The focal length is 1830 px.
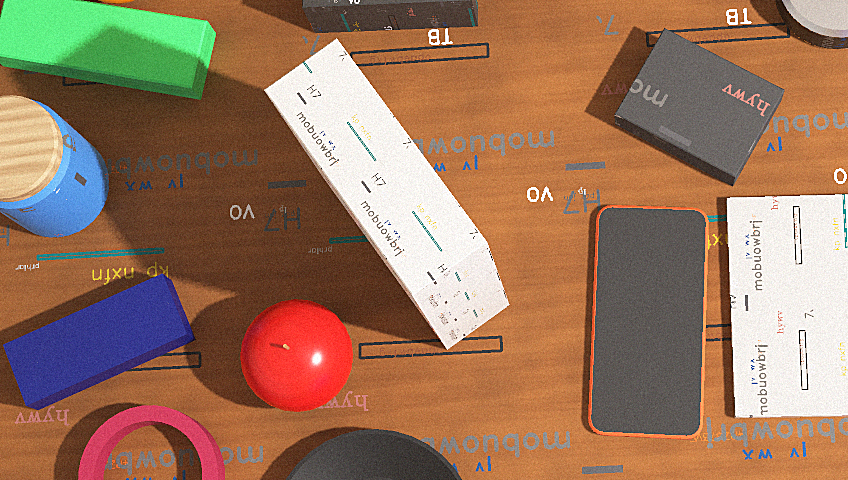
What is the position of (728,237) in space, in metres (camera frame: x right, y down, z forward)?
(0.209, -0.002, 1.257)

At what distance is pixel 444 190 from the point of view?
1.068 meters

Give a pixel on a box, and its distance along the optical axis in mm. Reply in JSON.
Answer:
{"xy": [698, 106], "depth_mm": 1258}

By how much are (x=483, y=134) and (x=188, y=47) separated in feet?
0.718

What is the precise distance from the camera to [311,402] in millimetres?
1226

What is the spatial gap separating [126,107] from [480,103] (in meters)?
0.258

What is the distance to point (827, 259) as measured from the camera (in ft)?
4.091

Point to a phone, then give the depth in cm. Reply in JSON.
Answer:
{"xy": [649, 322], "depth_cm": 125.2}

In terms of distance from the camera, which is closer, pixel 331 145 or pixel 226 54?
pixel 331 145

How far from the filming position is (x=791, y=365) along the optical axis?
1.235 m

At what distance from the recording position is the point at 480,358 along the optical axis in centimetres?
126.8

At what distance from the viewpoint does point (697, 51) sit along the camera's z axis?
1266 mm

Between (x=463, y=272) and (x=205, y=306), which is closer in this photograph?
(x=463, y=272)

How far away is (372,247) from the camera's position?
4.238ft

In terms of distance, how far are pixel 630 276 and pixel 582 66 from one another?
15.7 centimetres

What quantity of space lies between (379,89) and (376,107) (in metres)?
0.234

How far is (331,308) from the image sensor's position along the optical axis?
4.219ft

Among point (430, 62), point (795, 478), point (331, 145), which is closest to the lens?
point (331, 145)

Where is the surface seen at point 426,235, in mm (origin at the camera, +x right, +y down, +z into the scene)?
(1, -3, 1064)
